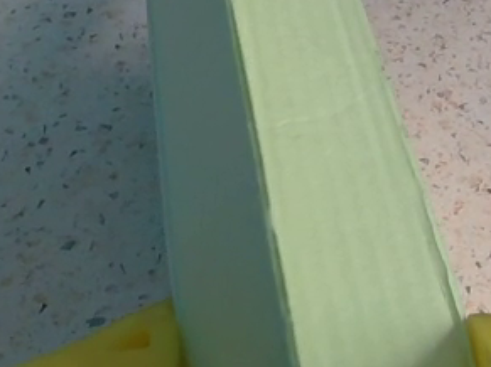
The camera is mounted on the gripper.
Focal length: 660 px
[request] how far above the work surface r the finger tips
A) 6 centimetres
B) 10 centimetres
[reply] B
